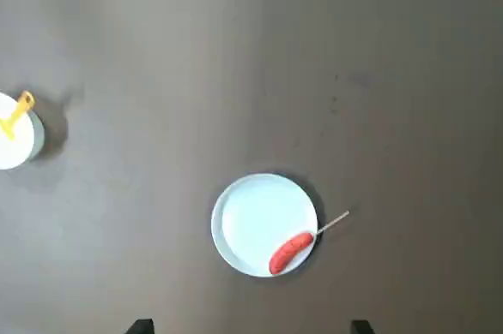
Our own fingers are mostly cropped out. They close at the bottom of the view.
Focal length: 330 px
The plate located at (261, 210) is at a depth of 58.6 cm.
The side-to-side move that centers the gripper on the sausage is 5.0 cm right.
